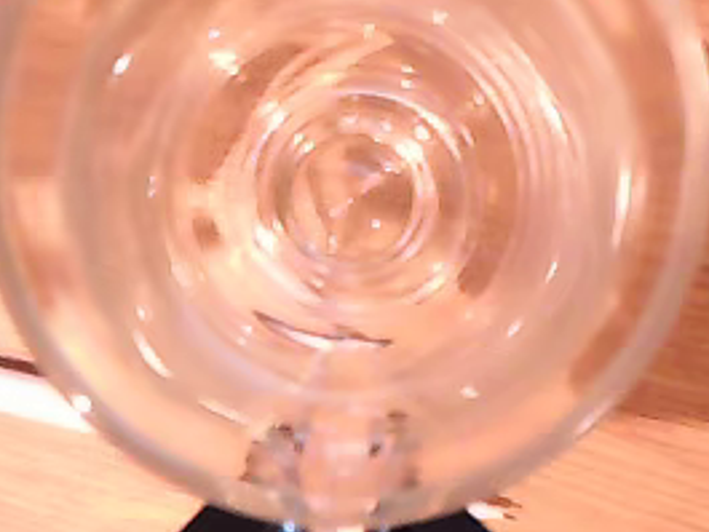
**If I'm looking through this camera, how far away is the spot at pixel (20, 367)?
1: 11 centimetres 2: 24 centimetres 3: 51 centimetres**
2

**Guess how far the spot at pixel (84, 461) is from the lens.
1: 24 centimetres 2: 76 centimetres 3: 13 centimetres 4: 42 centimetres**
1

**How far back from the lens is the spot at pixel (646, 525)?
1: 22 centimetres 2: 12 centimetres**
1

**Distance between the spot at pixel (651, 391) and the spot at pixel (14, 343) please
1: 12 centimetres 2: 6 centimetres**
1

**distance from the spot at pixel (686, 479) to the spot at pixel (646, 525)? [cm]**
1 centimetre

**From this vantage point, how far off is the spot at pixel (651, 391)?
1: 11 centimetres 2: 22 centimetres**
2

